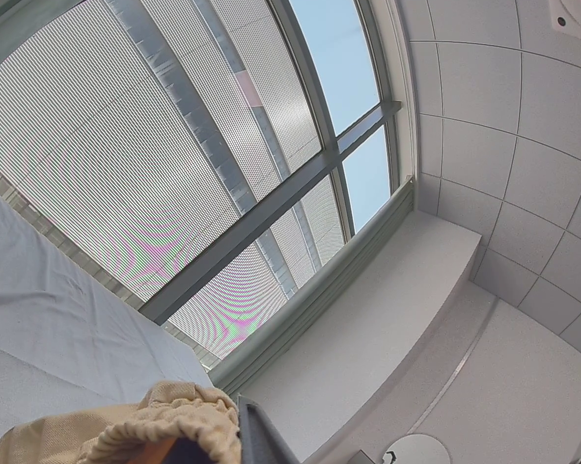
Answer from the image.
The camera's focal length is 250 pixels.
(1) Depth to the point at (354, 193), please.
Solution: Measured from the camera, the point at (354, 193) is 2.26 metres away.
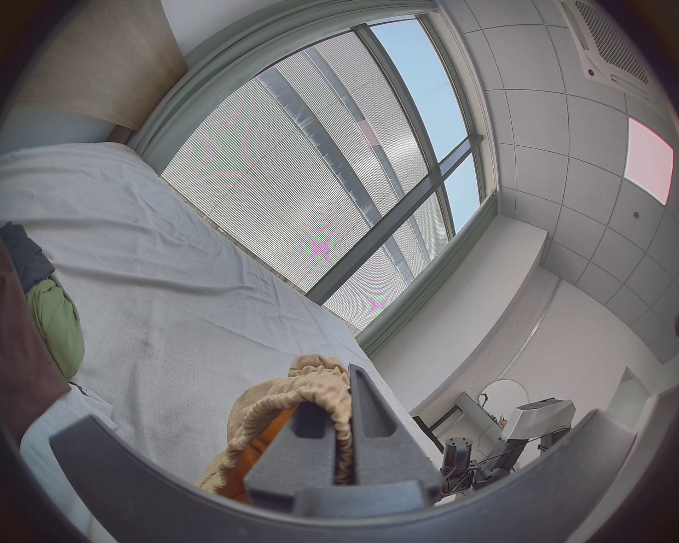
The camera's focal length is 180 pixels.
(2) Depth to the point at (456, 160), please.
Solution: Measured from the camera, the point at (456, 160) is 1.47 metres away.
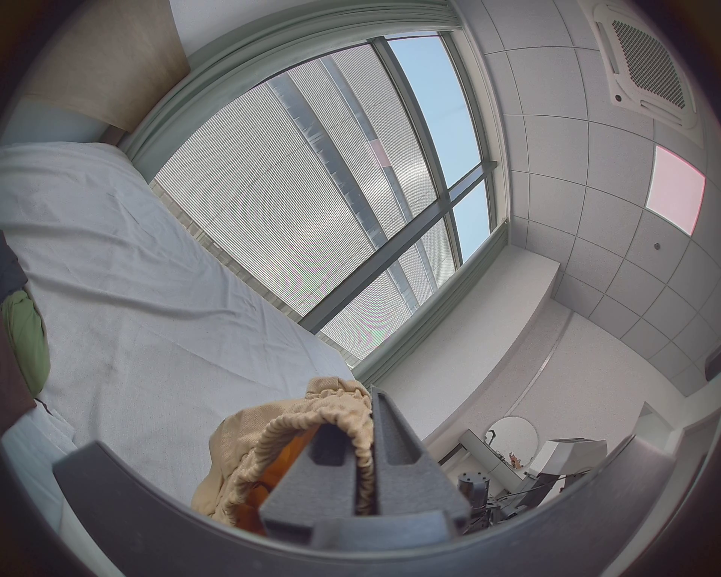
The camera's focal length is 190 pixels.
(3) Depth to the point at (453, 363), please.
Solution: Measured from the camera, the point at (453, 363) is 1.78 metres away.
